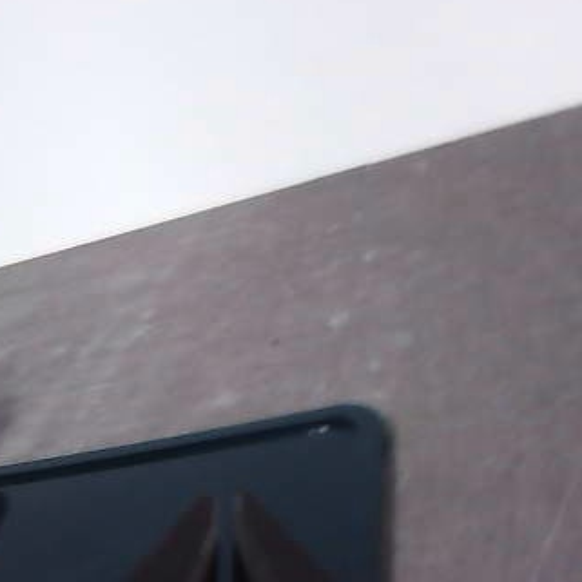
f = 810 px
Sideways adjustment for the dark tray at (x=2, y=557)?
left: 4.2 in
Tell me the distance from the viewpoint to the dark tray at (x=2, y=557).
15.7 in
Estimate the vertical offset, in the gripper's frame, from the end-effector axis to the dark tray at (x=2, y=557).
down: 7.1 in
